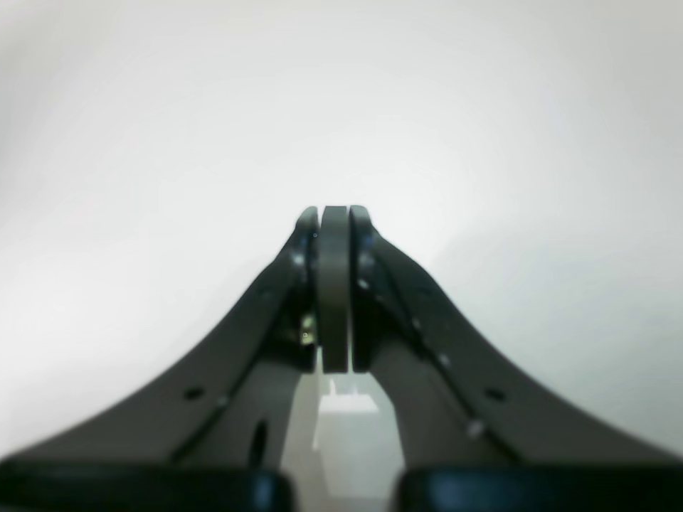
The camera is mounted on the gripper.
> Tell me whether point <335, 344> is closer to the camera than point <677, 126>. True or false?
True
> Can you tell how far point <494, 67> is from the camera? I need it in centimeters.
Roughly 15.8 cm
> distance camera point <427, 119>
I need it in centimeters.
Roughly 15.8 cm
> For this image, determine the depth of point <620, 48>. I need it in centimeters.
Roughly 15.3 cm
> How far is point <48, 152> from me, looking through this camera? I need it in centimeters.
Roughly 17.3 cm
